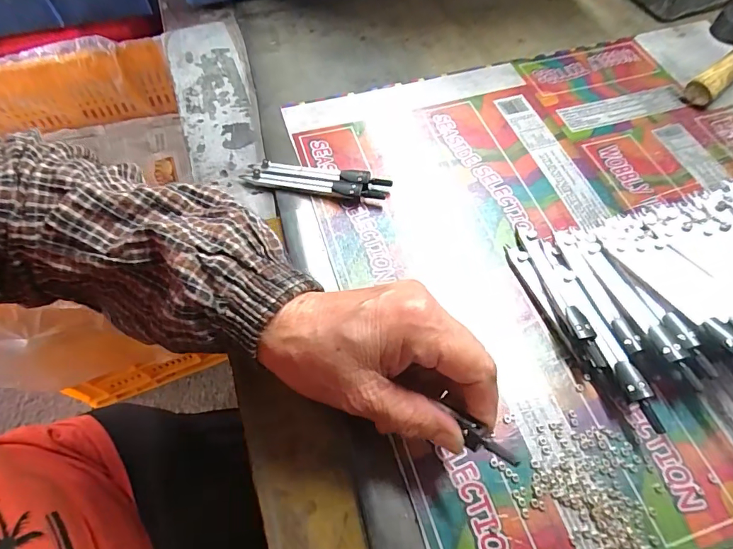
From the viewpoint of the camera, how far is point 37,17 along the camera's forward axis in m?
0.657

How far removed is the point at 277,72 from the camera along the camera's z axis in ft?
1.311

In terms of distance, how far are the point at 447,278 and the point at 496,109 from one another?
0.602 ft

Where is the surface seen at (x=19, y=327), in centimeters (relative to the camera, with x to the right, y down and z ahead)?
(-42.0, 6.4, 48.6)

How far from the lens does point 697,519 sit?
0.235m

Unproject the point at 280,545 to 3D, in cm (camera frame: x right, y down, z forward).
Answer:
(-4.5, 14.0, 21.5)

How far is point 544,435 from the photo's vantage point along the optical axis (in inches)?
9.91

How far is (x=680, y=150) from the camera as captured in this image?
36.8 cm

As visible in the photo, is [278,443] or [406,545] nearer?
[406,545]

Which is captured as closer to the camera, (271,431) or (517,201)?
(271,431)

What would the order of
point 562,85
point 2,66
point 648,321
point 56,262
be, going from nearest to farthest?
point 56,262
point 648,321
point 562,85
point 2,66

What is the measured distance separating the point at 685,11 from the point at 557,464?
0.484 m

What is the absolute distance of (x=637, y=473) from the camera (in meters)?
0.245

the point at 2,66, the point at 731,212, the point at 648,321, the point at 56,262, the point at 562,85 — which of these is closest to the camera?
the point at 56,262

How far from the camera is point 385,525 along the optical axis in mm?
221

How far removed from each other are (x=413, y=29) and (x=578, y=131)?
0.202 m

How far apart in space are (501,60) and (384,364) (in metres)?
0.367

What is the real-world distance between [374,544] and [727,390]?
0.233 meters

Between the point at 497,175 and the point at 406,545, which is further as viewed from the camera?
the point at 497,175

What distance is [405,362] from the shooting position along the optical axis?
0.190 metres

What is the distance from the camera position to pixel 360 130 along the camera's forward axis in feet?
1.208

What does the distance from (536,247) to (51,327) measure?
58.5 cm

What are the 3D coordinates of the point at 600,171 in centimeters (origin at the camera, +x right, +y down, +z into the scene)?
(18.9, -8.4, 35.2)
